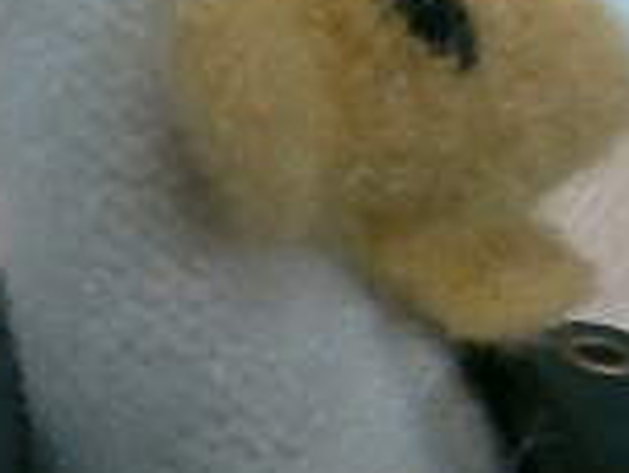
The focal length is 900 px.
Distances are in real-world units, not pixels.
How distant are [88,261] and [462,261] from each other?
0.102ft

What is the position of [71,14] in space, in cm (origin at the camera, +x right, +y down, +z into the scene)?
(-1.8, -1.7, 6.5)

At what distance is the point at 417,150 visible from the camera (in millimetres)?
68

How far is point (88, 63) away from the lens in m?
0.065

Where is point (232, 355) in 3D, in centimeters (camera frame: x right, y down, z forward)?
(-0.6, 0.9, 6.7)

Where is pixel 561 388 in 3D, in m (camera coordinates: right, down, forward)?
(0.020, 0.013, 0.079)

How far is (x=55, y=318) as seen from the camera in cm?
6.9

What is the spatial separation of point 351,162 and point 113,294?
20 millimetres

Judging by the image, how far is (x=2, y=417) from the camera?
6.9cm

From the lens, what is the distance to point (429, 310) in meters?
0.079

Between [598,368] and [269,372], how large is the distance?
1.27 inches

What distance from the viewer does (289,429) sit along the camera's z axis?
0.068 metres

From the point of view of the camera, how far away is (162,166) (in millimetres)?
65

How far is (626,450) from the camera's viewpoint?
0.234ft

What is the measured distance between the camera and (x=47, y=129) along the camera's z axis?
6.6 centimetres

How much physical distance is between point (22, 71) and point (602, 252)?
0.777ft
